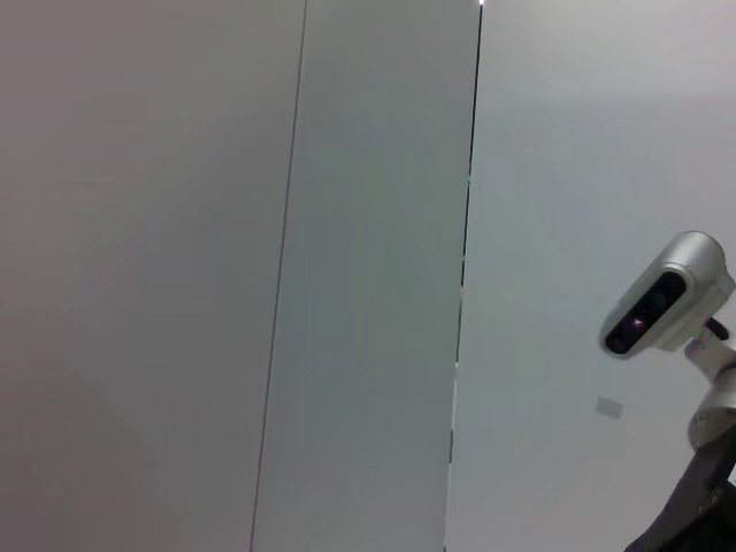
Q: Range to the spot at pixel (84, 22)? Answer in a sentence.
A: Looking through the camera, the spot at pixel (84, 22) is about 18.3 inches away.
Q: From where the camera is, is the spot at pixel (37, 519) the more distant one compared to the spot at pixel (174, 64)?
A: no
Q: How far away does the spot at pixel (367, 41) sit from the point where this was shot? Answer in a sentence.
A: The camera sees the spot at pixel (367, 41) at a depth of 30.2 inches.
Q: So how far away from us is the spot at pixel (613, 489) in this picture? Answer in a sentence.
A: The distance between the lens and the spot at pixel (613, 489) is 33.7 inches.
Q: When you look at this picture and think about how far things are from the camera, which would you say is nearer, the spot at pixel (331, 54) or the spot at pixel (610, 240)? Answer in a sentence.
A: Of the spot at pixel (331, 54) and the spot at pixel (610, 240), the camera is closer to the spot at pixel (331, 54).
